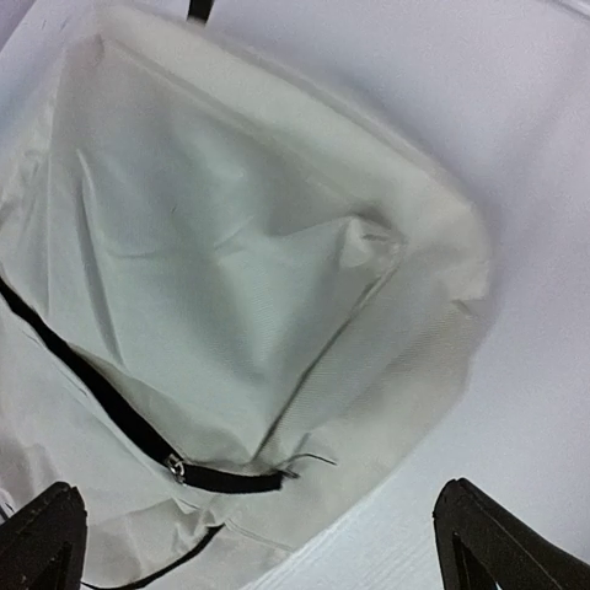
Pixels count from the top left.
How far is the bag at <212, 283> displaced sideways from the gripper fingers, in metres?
For the bag at <212, 283>: 0.024 metres left.

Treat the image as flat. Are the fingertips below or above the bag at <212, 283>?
In the image, the fingertips are below the bag at <212, 283>.

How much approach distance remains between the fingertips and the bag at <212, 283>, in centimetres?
The bag at <212, 283>: 10.0 centimetres.

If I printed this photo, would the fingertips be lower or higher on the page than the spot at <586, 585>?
In the photo, the fingertips appear higher than the spot at <586, 585>.

